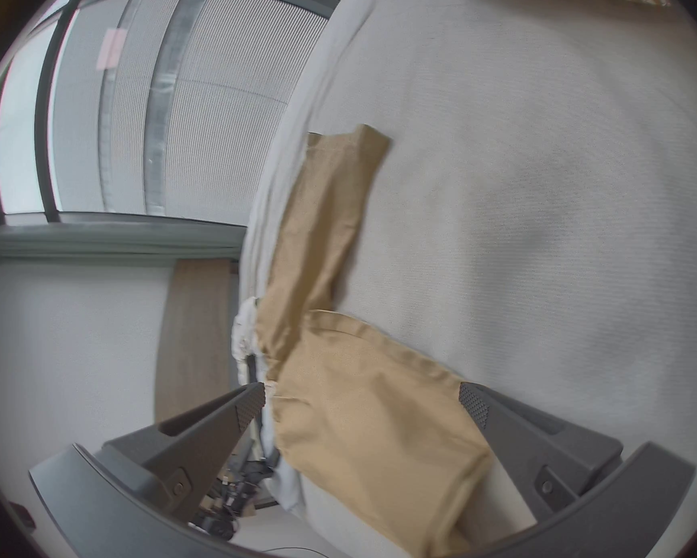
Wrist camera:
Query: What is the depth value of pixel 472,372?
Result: Approx. 9.1 cm.
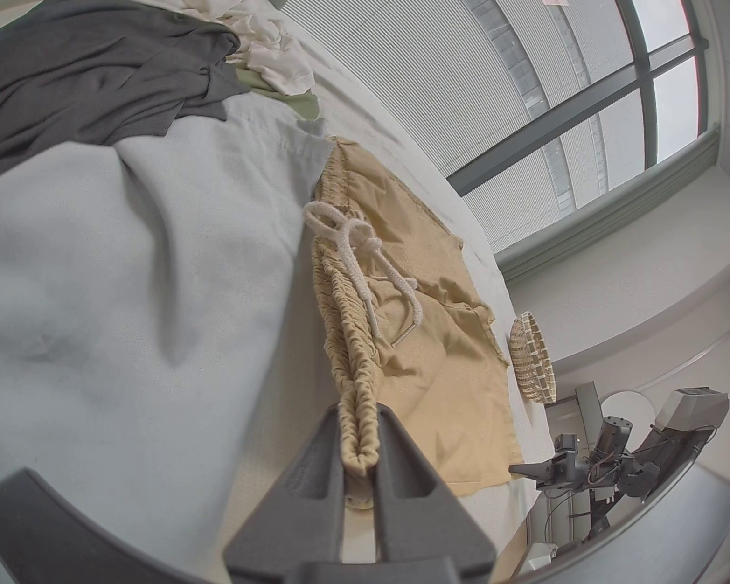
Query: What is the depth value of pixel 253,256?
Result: Approx. 12.6 cm.
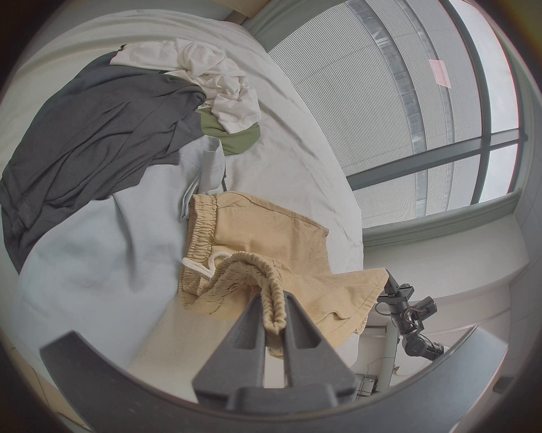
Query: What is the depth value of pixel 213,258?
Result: Approx. 16.6 cm.
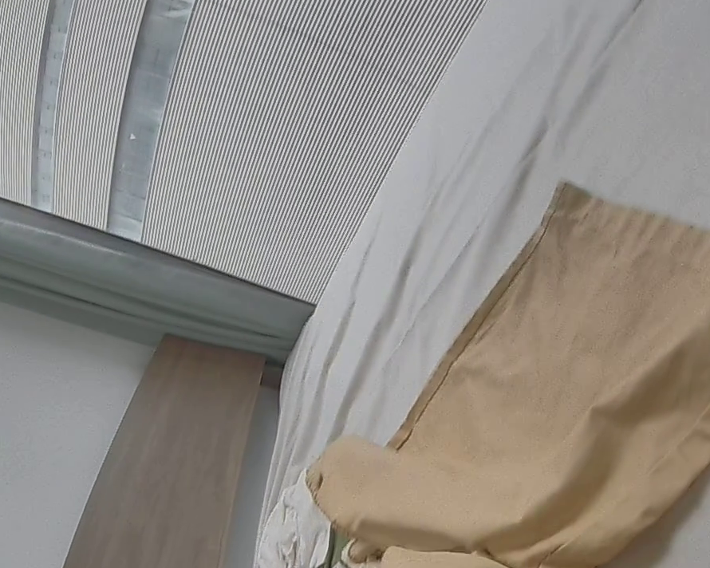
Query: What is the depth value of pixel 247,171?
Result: Approx. 126.2 cm.
